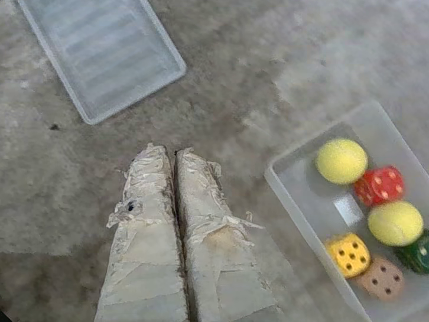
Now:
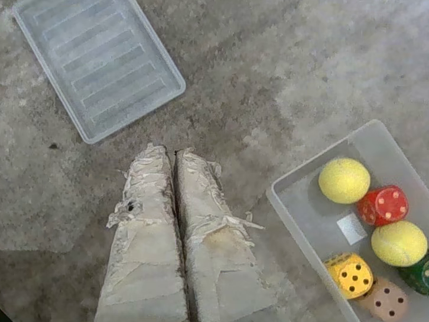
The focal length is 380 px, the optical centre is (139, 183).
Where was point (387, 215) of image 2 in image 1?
[384, 195]
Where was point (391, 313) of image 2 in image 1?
[387, 291]
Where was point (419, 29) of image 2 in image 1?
[415, 15]
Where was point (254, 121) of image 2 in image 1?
[253, 103]
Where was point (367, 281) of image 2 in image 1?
[364, 259]
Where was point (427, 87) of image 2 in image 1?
[423, 71]
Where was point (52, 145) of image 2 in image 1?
[53, 126]
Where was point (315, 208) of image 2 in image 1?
[313, 189]
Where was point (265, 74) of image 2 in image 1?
[264, 58]
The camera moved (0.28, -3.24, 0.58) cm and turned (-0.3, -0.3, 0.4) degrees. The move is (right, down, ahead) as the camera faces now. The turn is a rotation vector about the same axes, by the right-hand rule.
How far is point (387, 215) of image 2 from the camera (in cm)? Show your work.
Same point in image 1: (384, 195)
Lens distortion: small
With the camera's turn undone = (384, 195) rotated by (0.3, 0.3, -0.4) degrees = (387, 191)
Shift in y = 191 - 215 = -24 px
Pixels from centre = 191 - 183 = 8 px
Depth = (focal length * move down - pixels from centre * move ahead) / shift = (380 * (-3.24) - 8 * 0.58) / (-24) = (-1231.2 - 4.64) / (-24) = -1235.84 / (-24) = 51.5 cm
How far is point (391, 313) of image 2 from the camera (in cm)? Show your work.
Same point in image 1: (387, 291)
Lens distortion: small
With the camera's turn undone = (387, 291) rotated by (0.3, 0.3, -0.4) degrees = (390, 287)
Shift in y = 287 - 313 = -26 px
Pixels from centre = 287 - 183 = 104 px
Depth = (focal length * move down - pixels from centre * move ahead) / shift = (380 * (-3.24) - 104 * 0.58) / (-26) = (-1231.2 - 60.32) / (-26) = -1291.52 / (-26) = 49.7 cm
